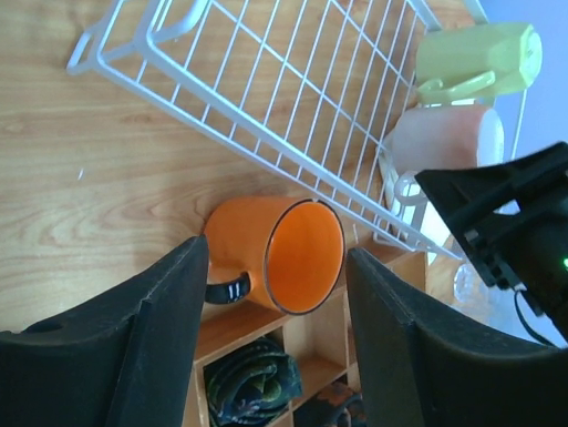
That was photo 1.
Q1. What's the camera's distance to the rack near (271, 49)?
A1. 39.4 cm.

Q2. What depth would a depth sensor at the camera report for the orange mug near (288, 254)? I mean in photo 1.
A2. 38.6 cm.

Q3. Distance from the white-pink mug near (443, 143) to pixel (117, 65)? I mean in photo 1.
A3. 30.3 cm.

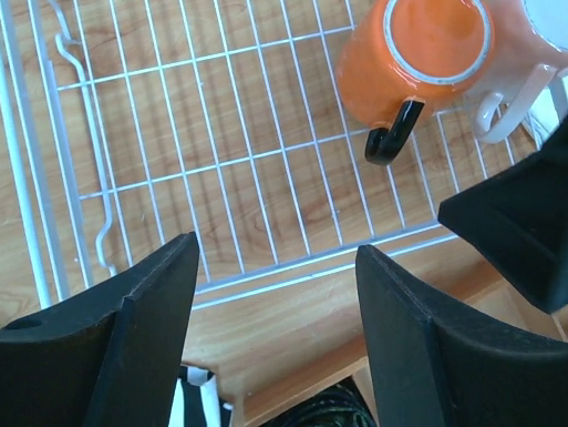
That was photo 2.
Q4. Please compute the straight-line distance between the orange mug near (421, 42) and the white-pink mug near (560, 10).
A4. 9.3 cm.

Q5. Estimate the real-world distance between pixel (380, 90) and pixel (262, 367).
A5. 24.4 cm.

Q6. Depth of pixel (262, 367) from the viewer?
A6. 37.2 cm.

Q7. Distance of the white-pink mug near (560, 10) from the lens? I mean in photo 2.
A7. 26.7 cm.

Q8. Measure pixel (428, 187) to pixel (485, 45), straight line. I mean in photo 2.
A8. 15.3 cm.

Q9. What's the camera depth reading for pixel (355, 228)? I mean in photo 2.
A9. 38.6 cm.

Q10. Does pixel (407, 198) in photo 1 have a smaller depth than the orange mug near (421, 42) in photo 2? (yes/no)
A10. No.

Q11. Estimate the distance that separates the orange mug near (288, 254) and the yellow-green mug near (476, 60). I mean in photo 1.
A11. 28.4 cm.

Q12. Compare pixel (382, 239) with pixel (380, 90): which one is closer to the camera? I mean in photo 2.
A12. Pixel (380, 90).

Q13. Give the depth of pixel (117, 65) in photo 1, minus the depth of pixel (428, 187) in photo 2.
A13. -10.3 cm.

